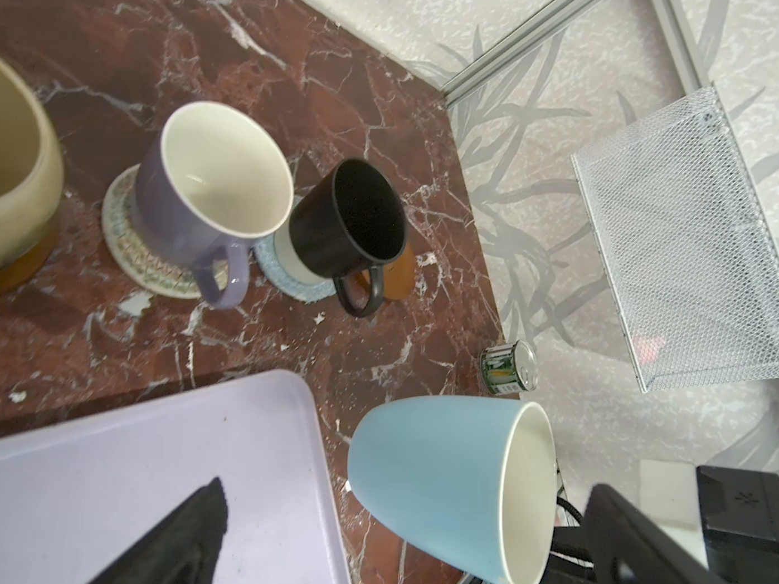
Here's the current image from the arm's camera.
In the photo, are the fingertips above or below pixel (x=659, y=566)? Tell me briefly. In the photo, the fingertips are above pixel (x=659, y=566).
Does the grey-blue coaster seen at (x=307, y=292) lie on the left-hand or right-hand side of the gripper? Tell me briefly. Left, judging by the image.
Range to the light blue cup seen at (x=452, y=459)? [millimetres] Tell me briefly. 184 millimeters, roughly.
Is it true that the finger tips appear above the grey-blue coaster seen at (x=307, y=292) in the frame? No.
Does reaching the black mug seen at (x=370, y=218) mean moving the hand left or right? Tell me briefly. Should be left.
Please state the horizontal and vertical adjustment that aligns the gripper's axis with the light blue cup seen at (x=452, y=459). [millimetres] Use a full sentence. It's 24 millimeters to the right and 63 millimeters down in the gripper's frame.
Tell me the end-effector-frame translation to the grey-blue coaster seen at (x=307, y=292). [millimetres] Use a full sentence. You'd move 96 millimeters to the left, 82 millimeters down and 274 millimeters forward.
